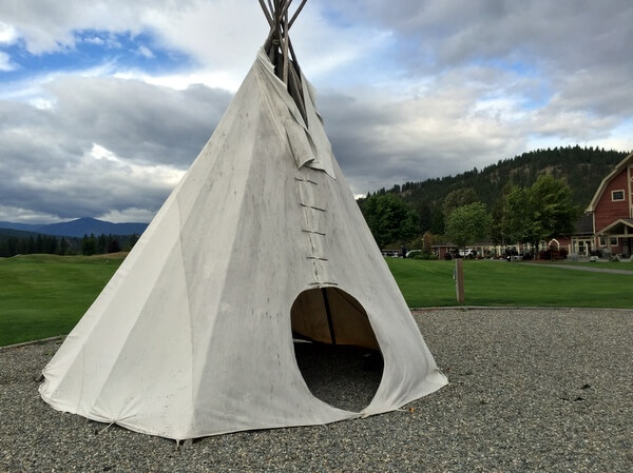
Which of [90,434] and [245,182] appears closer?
[90,434]

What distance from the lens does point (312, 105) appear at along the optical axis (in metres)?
7.74

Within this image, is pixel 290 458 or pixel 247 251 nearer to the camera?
pixel 290 458

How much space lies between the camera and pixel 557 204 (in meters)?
50.4

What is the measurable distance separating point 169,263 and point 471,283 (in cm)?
2248

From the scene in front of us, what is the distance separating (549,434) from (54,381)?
20.8 ft

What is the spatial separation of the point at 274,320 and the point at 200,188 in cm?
215

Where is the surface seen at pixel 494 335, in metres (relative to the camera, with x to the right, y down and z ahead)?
(4.21, 2.35, 11.25)

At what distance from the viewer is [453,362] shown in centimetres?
856

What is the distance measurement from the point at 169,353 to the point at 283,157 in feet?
9.75

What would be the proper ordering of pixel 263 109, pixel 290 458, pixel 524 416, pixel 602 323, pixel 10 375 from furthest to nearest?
pixel 602 323 > pixel 10 375 > pixel 263 109 > pixel 524 416 > pixel 290 458

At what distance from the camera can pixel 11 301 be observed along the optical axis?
61.6 ft

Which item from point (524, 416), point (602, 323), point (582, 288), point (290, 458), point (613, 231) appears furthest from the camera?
point (613, 231)

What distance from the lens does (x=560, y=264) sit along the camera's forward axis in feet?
131

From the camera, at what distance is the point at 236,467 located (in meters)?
4.28

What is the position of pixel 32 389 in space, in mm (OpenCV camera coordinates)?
(-4288, 2307, 7172)

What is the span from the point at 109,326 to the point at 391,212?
2709 inches

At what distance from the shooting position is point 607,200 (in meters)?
50.2

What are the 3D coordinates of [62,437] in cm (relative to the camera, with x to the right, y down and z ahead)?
(-271, 215, 507)

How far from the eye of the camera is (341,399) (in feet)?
21.4

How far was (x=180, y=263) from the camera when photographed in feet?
19.4

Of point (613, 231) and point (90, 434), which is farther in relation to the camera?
point (613, 231)

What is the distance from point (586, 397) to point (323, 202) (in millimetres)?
4504
